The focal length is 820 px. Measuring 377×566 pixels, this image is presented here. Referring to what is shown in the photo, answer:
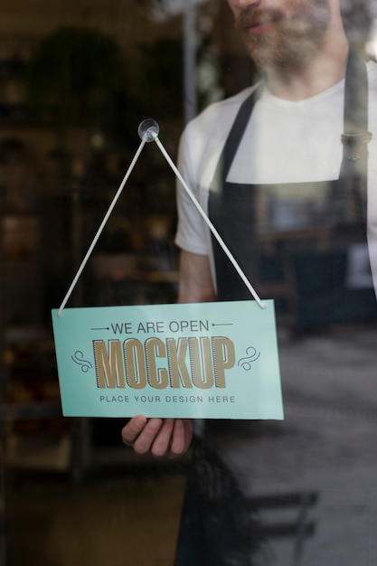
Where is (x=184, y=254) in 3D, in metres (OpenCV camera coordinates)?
(-0.01, -0.05, 1.31)

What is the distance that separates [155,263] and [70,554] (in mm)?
939

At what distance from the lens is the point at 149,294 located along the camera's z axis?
2.18m

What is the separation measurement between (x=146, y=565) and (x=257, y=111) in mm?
740

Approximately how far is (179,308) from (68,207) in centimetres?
181

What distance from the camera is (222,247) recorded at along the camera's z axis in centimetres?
110

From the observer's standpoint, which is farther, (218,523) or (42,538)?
(42,538)

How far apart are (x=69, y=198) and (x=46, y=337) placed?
58 centimetres

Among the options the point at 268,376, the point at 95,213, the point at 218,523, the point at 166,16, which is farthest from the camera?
the point at 166,16

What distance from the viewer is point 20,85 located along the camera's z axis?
125 inches

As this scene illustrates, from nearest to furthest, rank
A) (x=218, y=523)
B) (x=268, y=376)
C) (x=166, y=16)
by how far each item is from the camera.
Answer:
(x=268, y=376), (x=218, y=523), (x=166, y=16)

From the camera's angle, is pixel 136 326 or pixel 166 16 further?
pixel 166 16

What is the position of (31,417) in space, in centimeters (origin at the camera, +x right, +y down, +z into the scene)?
(-56, 48, 292)

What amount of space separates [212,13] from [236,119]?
2.01 ft

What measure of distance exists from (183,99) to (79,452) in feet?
4.15

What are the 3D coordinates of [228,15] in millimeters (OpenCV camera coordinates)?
(69, -463, 1423)

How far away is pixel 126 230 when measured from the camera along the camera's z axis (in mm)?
2322

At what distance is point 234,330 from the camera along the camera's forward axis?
37.9 inches

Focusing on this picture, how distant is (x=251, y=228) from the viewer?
111 cm

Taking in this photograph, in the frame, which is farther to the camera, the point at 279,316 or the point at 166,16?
the point at 166,16

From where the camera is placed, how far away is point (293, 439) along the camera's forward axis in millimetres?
1091

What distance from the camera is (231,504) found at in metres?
1.17

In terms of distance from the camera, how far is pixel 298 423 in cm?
108
